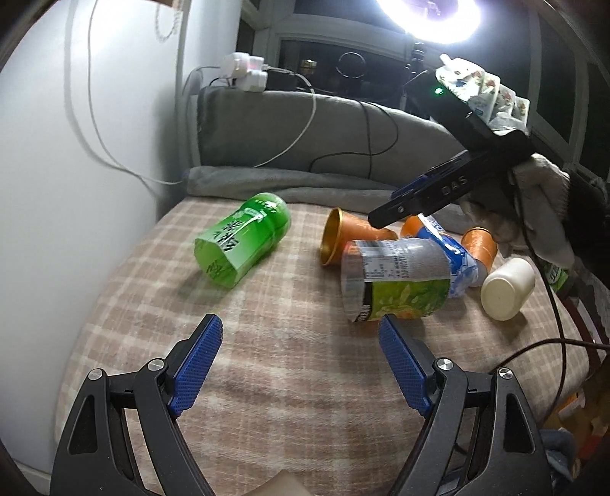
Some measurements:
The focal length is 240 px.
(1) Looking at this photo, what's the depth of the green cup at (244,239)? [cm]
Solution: 23.0cm
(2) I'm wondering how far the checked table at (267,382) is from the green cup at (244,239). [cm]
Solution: 13.6cm
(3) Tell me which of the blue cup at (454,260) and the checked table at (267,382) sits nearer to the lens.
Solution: The checked table
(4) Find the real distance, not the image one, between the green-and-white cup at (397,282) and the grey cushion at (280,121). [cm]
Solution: 33.8cm
